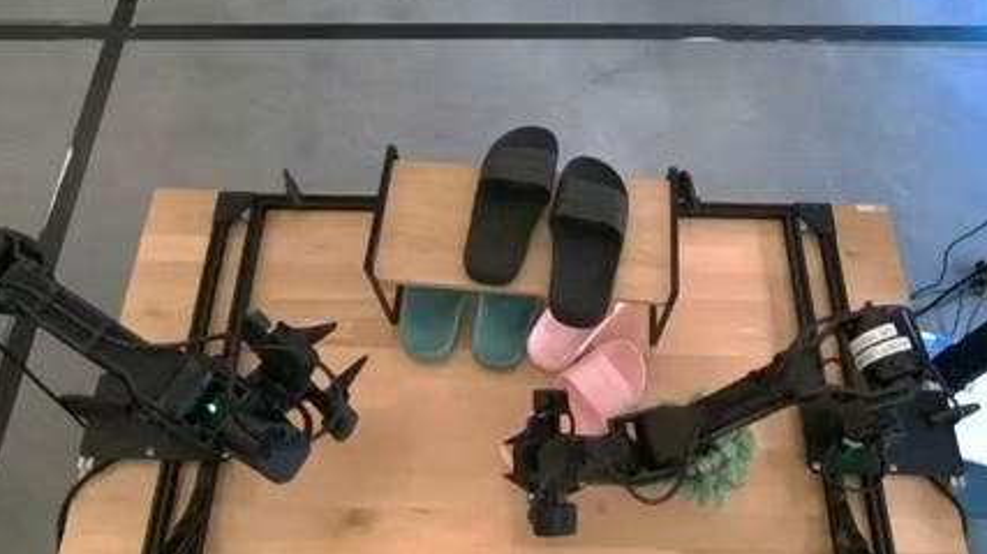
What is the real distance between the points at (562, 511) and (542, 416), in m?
0.122
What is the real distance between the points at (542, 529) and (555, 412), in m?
0.147
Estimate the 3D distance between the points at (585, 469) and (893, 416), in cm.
39.2
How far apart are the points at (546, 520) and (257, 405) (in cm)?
37.3
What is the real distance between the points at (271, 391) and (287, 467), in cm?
10.2
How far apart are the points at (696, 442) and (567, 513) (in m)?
0.223
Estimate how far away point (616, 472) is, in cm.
82.7
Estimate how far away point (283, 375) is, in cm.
80.9
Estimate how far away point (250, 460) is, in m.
0.739
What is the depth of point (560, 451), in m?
0.816
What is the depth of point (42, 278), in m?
0.723
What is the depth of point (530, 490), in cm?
87.0
